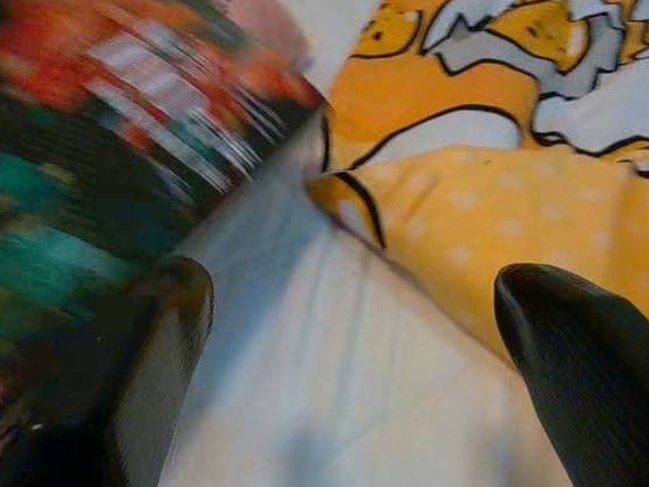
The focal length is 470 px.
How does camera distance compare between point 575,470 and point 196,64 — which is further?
point 196,64

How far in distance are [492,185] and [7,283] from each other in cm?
20.5

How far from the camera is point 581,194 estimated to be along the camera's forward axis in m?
0.226

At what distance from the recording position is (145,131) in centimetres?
19.2

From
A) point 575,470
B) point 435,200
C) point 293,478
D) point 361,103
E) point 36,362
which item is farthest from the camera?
point 361,103

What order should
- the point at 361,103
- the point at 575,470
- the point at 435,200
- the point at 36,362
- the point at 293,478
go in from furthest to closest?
the point at 361,103, the point at 435,200, the point at 293,478, the point at 36,362, the point at 575,470

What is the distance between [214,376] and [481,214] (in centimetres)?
14.3

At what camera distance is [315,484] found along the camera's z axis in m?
0.179

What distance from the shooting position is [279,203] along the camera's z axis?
0.892ft

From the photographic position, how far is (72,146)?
17.3 centimetres

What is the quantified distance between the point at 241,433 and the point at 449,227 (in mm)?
129

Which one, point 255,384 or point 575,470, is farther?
point 255,384

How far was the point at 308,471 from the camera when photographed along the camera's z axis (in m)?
0.182

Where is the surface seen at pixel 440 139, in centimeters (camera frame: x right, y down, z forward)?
(6.8, -6.1, 27.7)

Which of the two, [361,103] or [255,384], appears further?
[361,103]

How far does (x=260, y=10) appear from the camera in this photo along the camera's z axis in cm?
31.2

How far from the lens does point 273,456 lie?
18.6 cm

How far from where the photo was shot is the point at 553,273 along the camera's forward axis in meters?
0.090

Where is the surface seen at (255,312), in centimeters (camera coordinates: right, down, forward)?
(-3.4, 3.4, 22.7)

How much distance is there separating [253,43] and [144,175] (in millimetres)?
116

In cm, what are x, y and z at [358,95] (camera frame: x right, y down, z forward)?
(2.3, -10.4, 32.7)

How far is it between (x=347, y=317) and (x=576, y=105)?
9.02 inches

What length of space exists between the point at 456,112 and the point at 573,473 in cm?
24.9
